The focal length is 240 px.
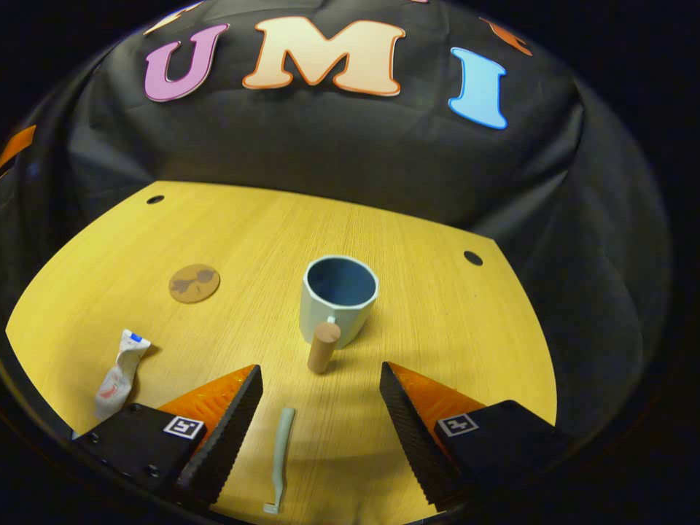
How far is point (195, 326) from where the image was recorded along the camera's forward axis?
243 millimetres

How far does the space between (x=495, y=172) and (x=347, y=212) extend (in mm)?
442

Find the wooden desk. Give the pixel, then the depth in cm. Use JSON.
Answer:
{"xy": [440, 313], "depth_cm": 35.4}

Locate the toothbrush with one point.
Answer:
(279, 459)

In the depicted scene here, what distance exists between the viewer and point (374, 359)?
10.55 inches

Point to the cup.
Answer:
(339, 299)

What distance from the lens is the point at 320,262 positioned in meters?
0.259

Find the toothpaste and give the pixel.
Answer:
[119,373]

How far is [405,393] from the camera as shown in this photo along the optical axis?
102 mm

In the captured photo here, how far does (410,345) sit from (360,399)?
0.111 metres

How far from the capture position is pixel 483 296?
41.1 cm

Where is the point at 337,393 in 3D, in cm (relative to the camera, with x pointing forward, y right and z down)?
(22.2, -0.9, 16.5)

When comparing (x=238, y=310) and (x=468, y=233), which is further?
(x=468, y=233)

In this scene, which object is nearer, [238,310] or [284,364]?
[284,364]

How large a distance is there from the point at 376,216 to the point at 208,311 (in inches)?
18.47

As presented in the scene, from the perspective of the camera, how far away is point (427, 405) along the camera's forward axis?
8.7 centimetres

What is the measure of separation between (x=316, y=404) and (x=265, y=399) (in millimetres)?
55

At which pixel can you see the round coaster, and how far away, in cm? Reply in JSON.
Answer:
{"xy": [194, 282], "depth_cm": 29.6}

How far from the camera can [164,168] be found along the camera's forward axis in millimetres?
466

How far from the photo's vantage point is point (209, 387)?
0.091 metres

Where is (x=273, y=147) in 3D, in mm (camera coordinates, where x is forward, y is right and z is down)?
(504, -186, -334)

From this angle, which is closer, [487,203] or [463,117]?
[463,117]
